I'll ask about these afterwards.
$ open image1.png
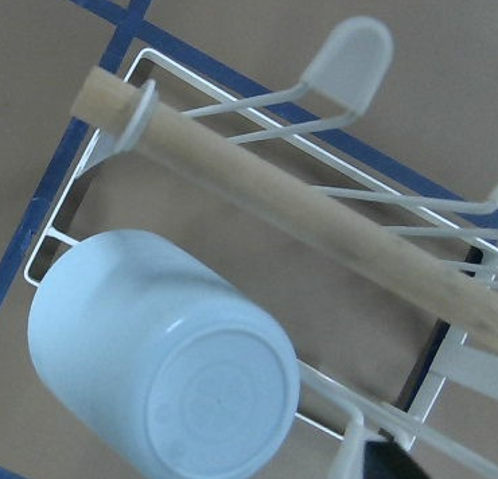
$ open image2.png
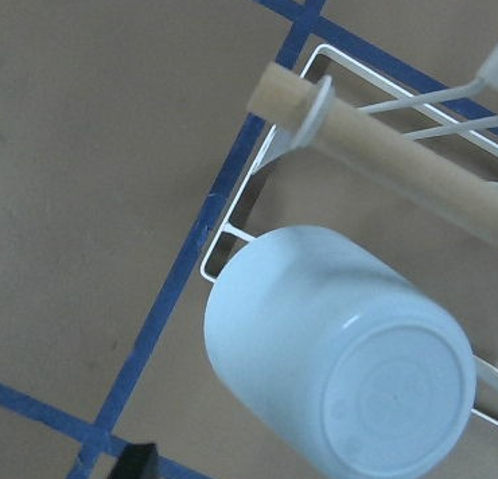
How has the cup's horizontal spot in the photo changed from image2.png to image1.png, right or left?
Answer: left
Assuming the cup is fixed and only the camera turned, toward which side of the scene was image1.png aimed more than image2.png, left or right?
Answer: right
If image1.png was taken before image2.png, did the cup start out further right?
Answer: no
